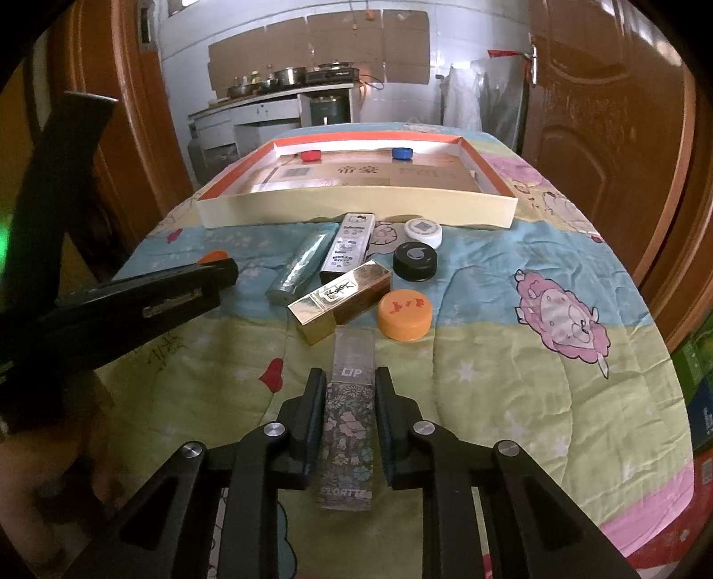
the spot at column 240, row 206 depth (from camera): 23 centimeters
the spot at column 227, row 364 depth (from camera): 14 centimeters
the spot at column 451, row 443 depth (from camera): 7 centimeters
